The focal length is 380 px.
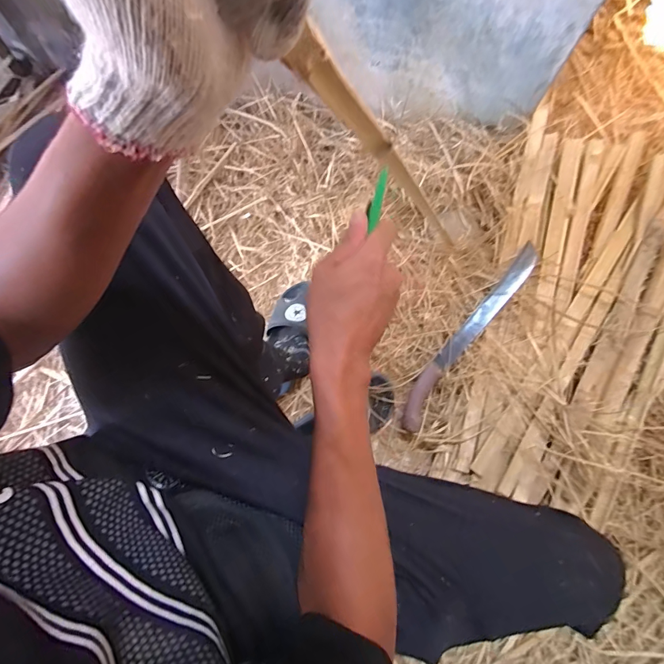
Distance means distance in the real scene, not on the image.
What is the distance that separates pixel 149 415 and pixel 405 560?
0.291 meters

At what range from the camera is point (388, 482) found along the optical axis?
0.429 meters

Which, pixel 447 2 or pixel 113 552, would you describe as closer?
pixel 113 552

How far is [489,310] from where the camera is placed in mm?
721

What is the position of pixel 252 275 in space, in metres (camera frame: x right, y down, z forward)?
(-0.180, -0.128, 0.868)

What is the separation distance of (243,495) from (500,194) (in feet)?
2.498

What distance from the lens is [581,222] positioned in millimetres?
727

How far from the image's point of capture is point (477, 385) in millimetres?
715

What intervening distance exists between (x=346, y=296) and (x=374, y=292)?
23 mm

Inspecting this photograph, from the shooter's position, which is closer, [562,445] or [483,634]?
[483,634]

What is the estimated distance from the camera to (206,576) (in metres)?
0.341

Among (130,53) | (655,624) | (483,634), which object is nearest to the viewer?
(130,53)

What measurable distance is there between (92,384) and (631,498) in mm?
832

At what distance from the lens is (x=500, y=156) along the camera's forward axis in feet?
2.625

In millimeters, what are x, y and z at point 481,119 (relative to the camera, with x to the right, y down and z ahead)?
(327, -463, 840)

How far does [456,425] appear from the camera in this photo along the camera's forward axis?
2.337 feet

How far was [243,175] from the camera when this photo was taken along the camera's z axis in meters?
0.919

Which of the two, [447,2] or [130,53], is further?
[447,2]

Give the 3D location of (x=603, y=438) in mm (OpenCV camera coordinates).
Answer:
(444, 174, 628)

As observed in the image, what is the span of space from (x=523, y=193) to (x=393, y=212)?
260mm

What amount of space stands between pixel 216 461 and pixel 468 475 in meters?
0.493

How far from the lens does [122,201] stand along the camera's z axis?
7.82 inches

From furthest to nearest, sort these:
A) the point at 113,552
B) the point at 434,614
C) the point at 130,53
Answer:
the point at 434,614 → the point at 113,552 → the point at 130,53
